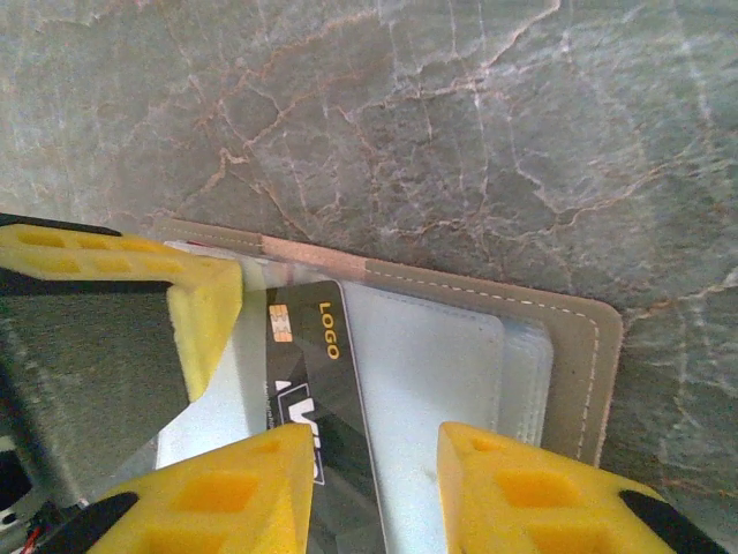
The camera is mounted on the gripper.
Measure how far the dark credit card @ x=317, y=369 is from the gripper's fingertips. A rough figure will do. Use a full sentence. Measured from the fingertips, the dark credit card @ x=317, y=369 is 4 cm away.
